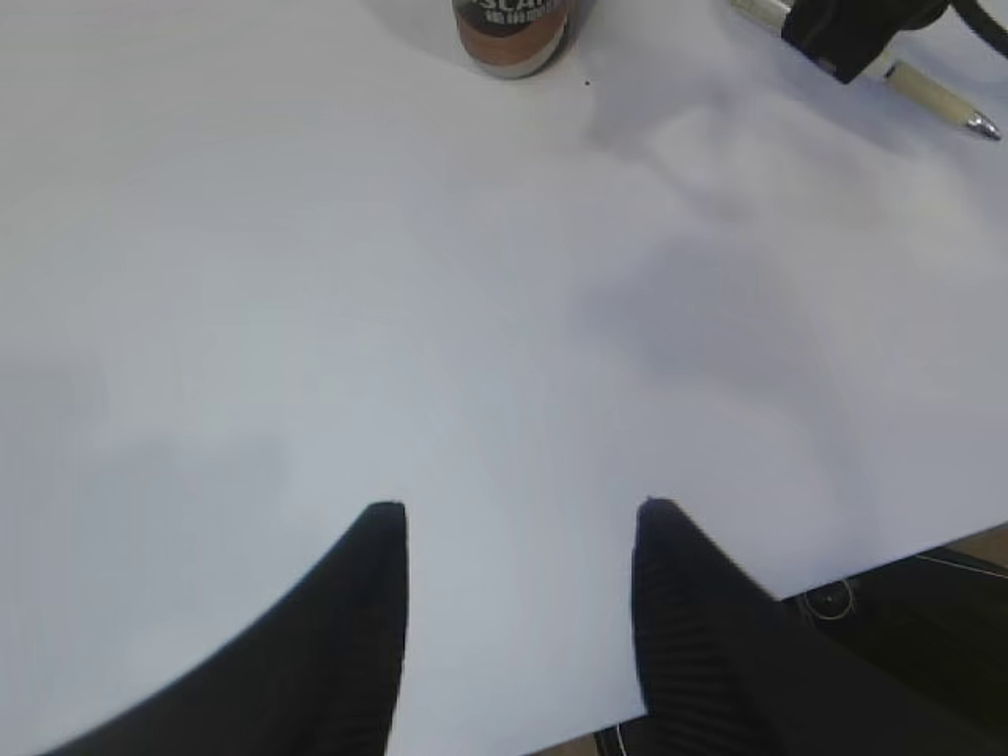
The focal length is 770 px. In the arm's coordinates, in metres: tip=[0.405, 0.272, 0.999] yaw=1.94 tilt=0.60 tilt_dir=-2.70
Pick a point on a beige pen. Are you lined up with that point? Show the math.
Beige pen: pixel (887, 70)
Where the gripper would land, going straight down: (536, 541)
Error right in the image ≈ 0.165 m
Error up in the image ≈ 0.218 m
Image right, in the arm's axes = (cos(yaw), sin(yaw)) = (cos(1.94), sin(1.94)) = (-0.361, 0.933)
Image up, in the arm's axes = (-sin(yaw), cos(yaw)) = (-0.933, -0.361)
Move = error right × image right + error up × image up = 0.165 × (-0.361, 0.933) + 0.218 × (-0.933, -0.361) = (-0.263, 0.075) m
Goal = tip + move = (0.405, 0.272) + (-0.263, 0.075) = (0.142, 0.347) m
Distance to move = √((-0.263)² + 0.075²) = 0.273 m
Lined up (within 0.02 m)? 0.273 ≥ 0.02, so no
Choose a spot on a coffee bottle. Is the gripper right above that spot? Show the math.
Coffee bottle: pixel (512, 38)
Where the gripper would land, going straight down: (536, 541)
Error right in the image ≈ -0.011 m
Error up in the image ≈ 0.219 m
Image right, in the arm's axes = (cos(yaw), sin(yaw)) = (cos(1.94), sin(1.94)) = (-0.361, 0.933)
Image up, in the arm's axes = (-sin(yaw), cos(yaw)) = (-0.933, -0.361)
Move = error right × image right + error up × image up = -0.011 × (-0.361, 0.933) + 0.219 × (-0.933, -0.361) = (-0.200, -0.089) m
Goal = tip + move = (0.405, 0.272) + (-0.200, -0.089) = (0.205, 0.183) m
Distance to move = √((-0.200)² + (-0.089)²) = 0.219 m
Lined up (within 0.02 m)? 0.219 ≥ 0.02, so no
